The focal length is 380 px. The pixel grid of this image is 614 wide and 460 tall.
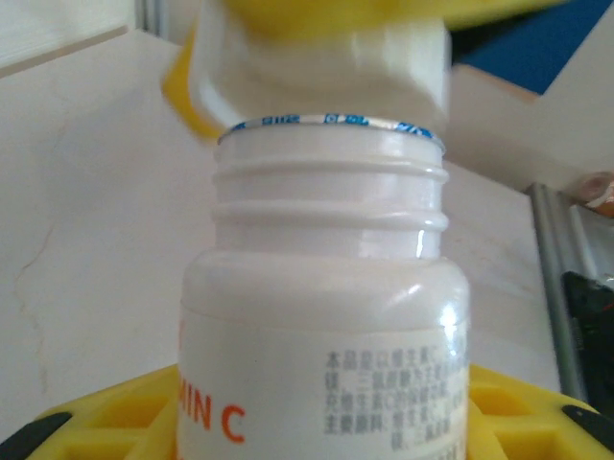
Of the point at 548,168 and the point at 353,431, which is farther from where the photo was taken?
the point at 548,168

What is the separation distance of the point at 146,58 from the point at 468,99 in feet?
1.653

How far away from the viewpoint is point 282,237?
5.6 cm

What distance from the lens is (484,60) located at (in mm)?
548

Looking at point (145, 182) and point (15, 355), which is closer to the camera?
point (15, 355)

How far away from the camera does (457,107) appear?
60.1 cm

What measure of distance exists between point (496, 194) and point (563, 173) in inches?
5.60

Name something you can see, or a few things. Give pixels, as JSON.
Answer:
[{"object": "blurred cap", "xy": [326, 57]}]

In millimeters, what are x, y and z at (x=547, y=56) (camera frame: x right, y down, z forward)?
(334, -242, 521)

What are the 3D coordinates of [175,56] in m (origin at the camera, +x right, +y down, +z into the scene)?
(-0.214, -0.280, 0.604)

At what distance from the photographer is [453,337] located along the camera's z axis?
57mm

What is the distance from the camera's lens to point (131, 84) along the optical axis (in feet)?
1.695

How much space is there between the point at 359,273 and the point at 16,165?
43.7cm

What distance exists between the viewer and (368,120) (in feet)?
0.187

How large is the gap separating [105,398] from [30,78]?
1.810 ft

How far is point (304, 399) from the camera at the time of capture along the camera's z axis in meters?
0.050

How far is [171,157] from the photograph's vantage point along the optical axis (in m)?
0.437

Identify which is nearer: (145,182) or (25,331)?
(25,331)
